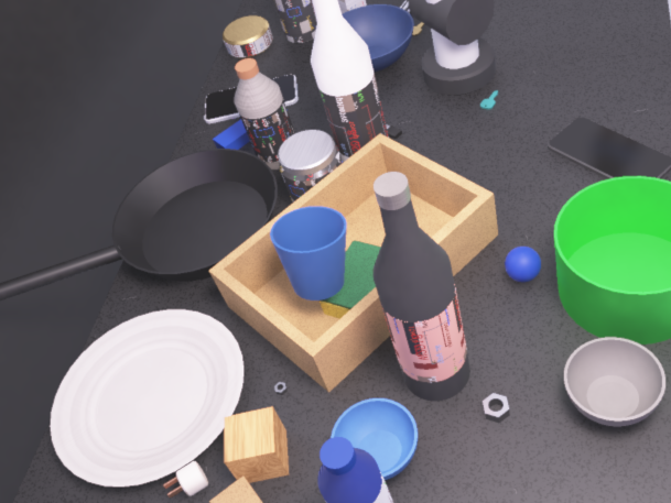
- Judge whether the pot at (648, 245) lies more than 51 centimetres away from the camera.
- Yes
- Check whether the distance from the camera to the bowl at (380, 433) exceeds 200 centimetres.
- No
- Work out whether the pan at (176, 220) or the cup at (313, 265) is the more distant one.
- The pan
